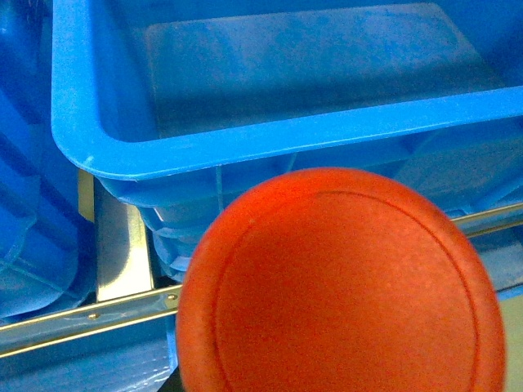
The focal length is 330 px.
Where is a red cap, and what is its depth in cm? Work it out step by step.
Position in the image: (331, 282)
Opposite edges: (185, 280), (489, 280)
Size in pixels = 489 − 185 = 304 px
Physical size ≈ 6.7 cm
Depth = focal length × physical size / size in pixels = 330 × 6.7 / 304 = 7.3 cm
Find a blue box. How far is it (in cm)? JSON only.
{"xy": [188, 102], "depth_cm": 34.0}
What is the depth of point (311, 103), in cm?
35.8
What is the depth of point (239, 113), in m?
0.34
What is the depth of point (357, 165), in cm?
15.2
